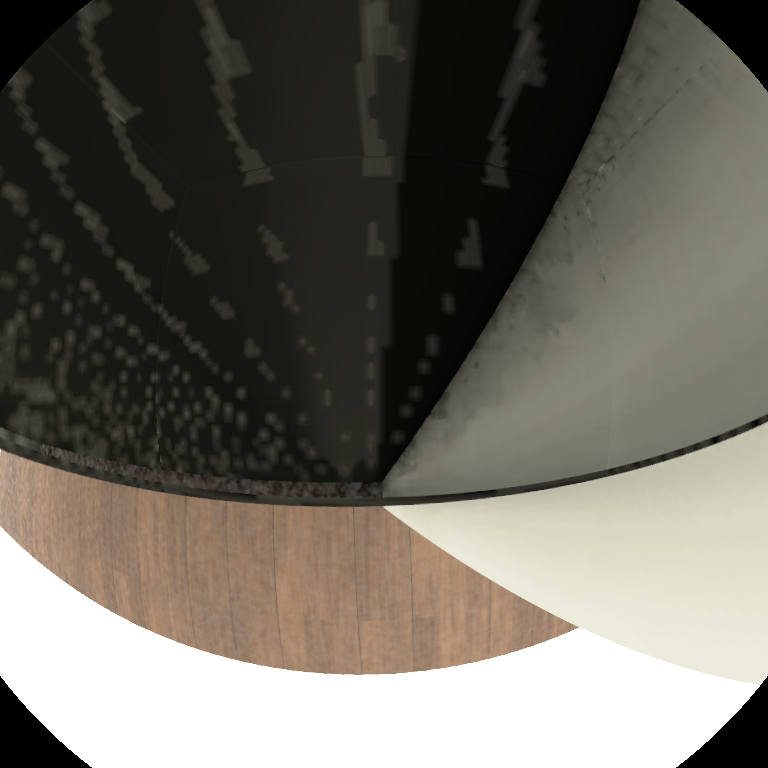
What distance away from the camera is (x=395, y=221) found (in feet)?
0.27

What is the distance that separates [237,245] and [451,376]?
15.8cm

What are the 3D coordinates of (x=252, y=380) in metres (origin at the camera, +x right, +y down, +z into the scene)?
(-0.094, -0.003, 0.194)

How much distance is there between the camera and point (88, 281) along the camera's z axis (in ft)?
0.26

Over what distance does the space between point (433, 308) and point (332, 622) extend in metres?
1.62

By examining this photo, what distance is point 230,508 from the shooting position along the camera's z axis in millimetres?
1315

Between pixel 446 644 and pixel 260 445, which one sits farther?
pixel 446 644

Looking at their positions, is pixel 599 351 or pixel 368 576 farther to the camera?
pixel 368 576

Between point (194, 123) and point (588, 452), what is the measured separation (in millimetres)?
139

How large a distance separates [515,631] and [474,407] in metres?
1.80

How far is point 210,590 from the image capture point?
111.5 cm

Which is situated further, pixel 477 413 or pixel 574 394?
pixel 477 413

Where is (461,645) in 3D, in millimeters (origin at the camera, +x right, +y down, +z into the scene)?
(415, 1402, 1072)

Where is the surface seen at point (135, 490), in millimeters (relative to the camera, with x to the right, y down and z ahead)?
(-1573, 674, 1277)

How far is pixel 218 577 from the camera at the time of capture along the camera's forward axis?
45.43 inches

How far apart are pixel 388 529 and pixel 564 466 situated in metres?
1.44

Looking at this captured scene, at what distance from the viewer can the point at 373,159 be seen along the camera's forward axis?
62mm

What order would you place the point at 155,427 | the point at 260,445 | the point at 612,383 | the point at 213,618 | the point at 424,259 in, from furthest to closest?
1. the point at 213,618
2. the point at 260,445
3. the point at 155,427
4. the point at 424,259
5. the point at 612,383

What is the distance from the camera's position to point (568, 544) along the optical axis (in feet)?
0.23

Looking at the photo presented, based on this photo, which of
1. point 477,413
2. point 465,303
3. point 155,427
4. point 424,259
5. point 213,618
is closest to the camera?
point 424,259

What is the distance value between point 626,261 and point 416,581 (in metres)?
1.57

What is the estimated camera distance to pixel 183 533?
1225mm

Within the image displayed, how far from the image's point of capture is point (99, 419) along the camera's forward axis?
0.31 m
